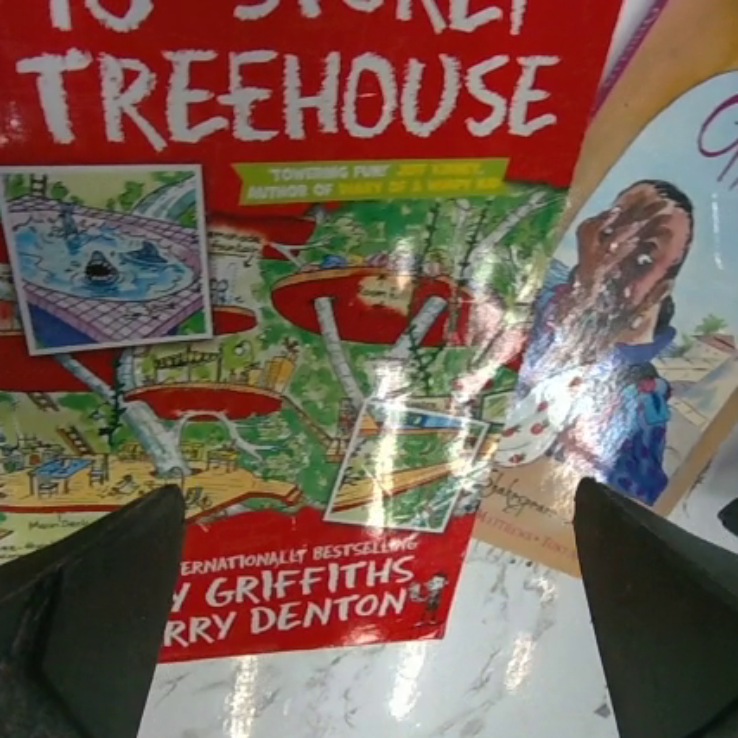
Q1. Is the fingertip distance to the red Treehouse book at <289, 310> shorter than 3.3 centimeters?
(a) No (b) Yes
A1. a

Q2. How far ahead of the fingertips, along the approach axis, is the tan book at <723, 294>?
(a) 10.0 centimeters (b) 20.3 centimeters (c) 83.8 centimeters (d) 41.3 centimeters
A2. a

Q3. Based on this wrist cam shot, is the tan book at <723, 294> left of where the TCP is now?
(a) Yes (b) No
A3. b

